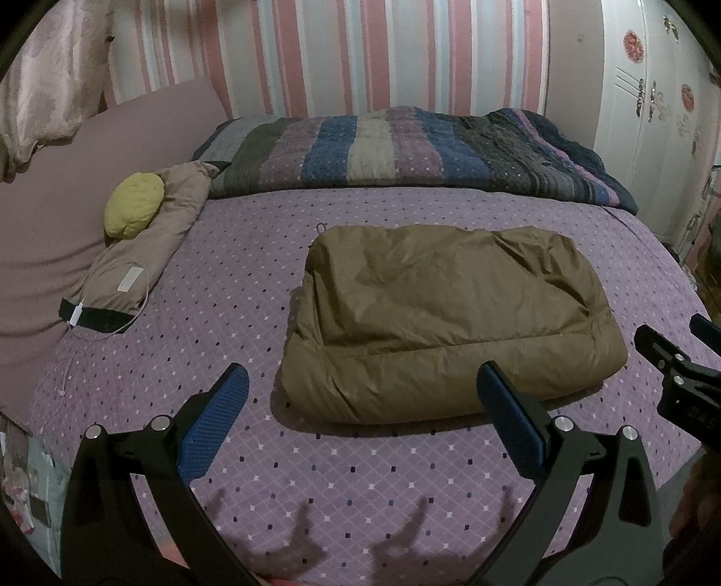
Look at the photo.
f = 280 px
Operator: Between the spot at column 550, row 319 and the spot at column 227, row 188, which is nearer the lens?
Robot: Depth-wise, of the spot at column 227, row 188 and the spot at column 550, row 319, the nearer is the spot at column 550, row 319.
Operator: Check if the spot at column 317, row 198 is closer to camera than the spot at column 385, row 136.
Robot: Yes
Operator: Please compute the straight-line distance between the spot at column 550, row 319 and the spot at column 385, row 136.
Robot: The real-world distance between the spot at column 550, row 319 and the spot at column 385, row 136 is approximately 104.5 cm.
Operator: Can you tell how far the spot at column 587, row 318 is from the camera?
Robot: As far as I can tell, the spot at column 587, row 318 is 30.6 cm from the camera.
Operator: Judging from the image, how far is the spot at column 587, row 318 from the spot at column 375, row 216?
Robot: The straight-line distance between the spot at column 587, row 318 and the spot at column 375, row 216 is 54.4 cm.
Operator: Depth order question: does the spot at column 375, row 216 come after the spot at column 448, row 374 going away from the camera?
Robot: Yes
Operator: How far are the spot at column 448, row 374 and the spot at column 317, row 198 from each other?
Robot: The actual distance between the spot at column 448, row 374 and the spot at column 317, row 198 is close to 69.4 cm.
